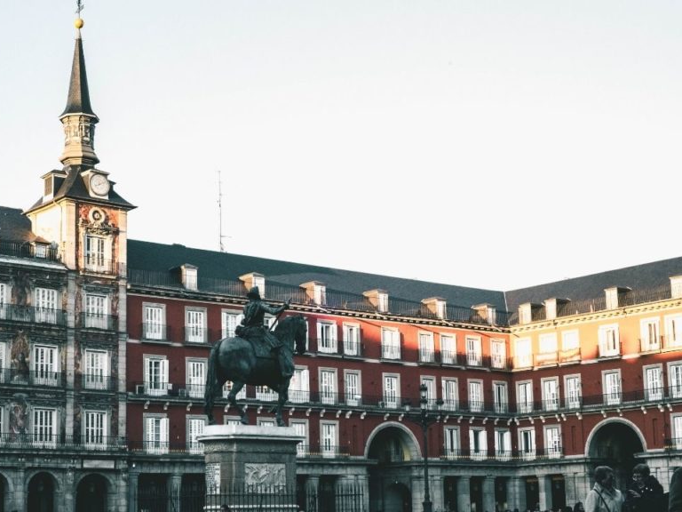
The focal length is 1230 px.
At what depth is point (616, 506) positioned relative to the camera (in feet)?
49.5

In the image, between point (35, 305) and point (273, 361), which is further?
point (35, 305)

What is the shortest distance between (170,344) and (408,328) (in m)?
17.3

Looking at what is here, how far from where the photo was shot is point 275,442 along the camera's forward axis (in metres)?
26.9

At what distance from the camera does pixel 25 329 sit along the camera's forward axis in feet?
193

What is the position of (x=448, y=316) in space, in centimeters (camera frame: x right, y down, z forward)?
(685, 381, 7789)

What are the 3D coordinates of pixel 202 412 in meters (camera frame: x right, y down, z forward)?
(-7.44, 8.39, 65.55)

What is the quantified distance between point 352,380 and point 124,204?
707 inches

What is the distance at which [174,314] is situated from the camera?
214 feet

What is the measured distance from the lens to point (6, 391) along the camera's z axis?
189ft

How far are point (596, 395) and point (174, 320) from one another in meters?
26.4

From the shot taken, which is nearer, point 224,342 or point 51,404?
point 224,342

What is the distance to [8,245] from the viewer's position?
196 ft

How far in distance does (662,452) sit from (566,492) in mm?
7601

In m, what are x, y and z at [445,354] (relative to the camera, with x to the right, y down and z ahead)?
(6.54, 6.15, 76.95)

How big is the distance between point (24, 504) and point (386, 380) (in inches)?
989

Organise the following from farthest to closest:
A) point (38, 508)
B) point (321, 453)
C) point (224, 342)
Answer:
1. point (321, 453)
2. point (38, 508)
3. point (224, 342)

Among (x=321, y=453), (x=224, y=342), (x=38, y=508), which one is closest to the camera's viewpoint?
(x=224, y=342)

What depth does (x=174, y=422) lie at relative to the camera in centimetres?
6385

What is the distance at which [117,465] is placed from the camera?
60134mm

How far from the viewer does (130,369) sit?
205 ft

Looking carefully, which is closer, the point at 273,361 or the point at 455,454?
the point at 273,361

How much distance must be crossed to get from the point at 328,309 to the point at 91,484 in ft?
59.2
